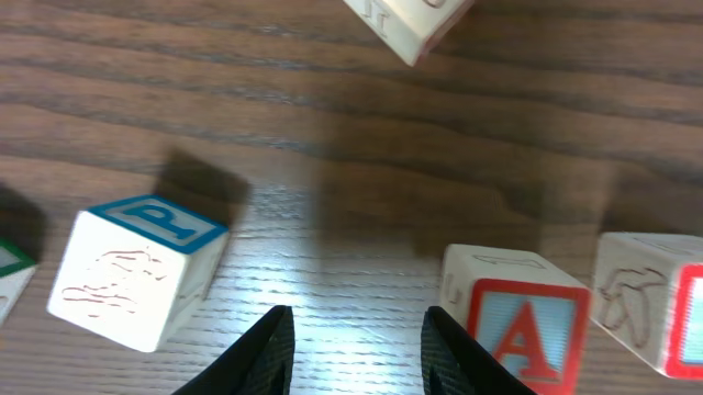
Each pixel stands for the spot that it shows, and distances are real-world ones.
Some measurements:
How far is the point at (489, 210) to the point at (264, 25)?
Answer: 9.0cm.
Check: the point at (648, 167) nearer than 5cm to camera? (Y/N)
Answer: N.
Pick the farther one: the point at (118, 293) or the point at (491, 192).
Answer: The point at (491, 192).
